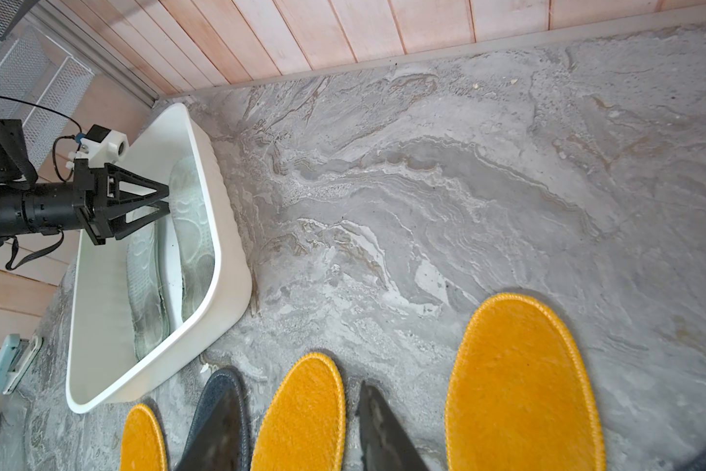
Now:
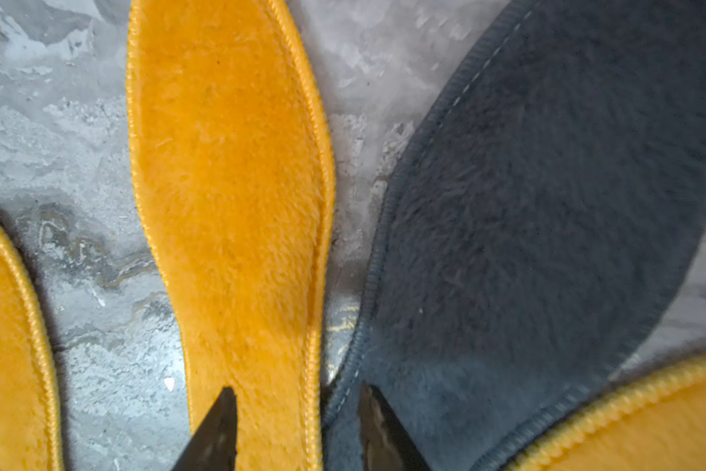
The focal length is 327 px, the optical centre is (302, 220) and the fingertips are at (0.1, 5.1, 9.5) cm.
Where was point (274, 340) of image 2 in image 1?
out of view
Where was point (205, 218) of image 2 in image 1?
[495, 447]
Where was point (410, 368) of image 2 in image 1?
out of view
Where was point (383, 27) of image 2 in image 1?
[650, 394]
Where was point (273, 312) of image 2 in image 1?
out of view
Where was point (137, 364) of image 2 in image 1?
out of view
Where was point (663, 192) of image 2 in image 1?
out of view
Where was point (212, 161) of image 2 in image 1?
[509, 415]
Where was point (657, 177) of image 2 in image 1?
out of view
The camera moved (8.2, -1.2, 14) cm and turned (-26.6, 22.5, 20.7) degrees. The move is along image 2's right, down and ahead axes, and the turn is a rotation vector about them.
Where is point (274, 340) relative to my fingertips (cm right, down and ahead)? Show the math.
In image 1: out of view, so can't triangulate
Estimated depth ~ 12.4 cm
Right of the camera ~ -1.1 cm
Down from the camera ~ 4.3 cm
From the fingertips = (right, down, depth) - fingertips = (-1.1, 4.3, 12.4) - (0.1, 5.1, 9.5) = (-1.2, -0.8, 2.9) cm
If I closed now, would that point be between the fingertips? no
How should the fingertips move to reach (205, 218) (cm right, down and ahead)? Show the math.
In image 1: (495, 447)
Lens distortion: small
Without the rotation = (495, 447) rotated by (26.6, -22.5, -20.7) degrees = (360, 213)
Shift in x = 360 - 205 = 155 px
Pixels from centre = 360 - 302 = 58 px
Depth = (focal length * move right - pixels from centre * move ahead) / shift = (327 * 8.2 - 58 * 14) / 155 = (2681.4 - 812) / 155 = 1869.4 / 155 = 12.1 cm
Right of the camera = (x - centre x) * depth / focal length = (205 - 302) * 12.1 / 327 = -3.6 cm
Down from the camera = (y - centre y) * depth / focal length = (218 - 220) * 12.1 / 327 = -0.1 cm
From the fingertips = (right, down, depth) - fingertips = (-3.6, -0.1, 12.1) - (0.1, 5.1, 9.5) = (-3.7, -5.2, 2.6) cm
If I closed now, would that point be between the fingertips? no
